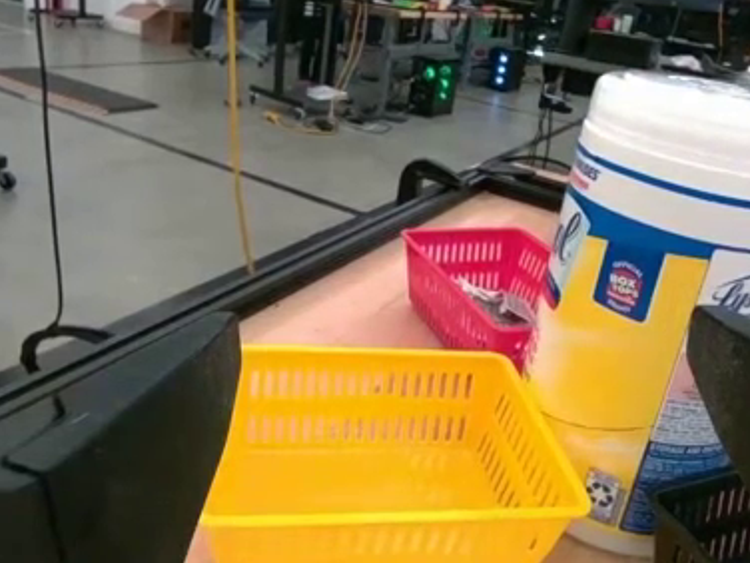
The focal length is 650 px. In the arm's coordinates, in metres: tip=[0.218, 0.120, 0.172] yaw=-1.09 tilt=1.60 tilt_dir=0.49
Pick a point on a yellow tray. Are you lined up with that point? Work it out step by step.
Yellow tray: pixel (397, 470)
Where the gripper would land, going straight down: below the picture
Error right in the picture ≈ 0.011 m
Error up in the picture ≈ 0.177 m
Picture right, in the arm's axes = (cos(yaw), sin(yaw)) = (cos(-1.09), sin(-1.09)) = (0.462, -0.887)
Picture up, in the arm's axes = (-sin(yaw), cos(yaw)) = (0.887, 0.462)
Move = error right × picture right + error up × picture up = 0.011 × (0.462, -0.887) + 0.177 × (0.887, 0.462) = (0.162, 0.072) m
Target = tip + move = (0.218, 0.120) + (0.162, 0.072) = (0.380, 0.192) m
Length of the move = √(0.162² + 0.072²) = 0.177 m
Lined up (within 0.02 m)? 0.177 ≥ 0.02, so no
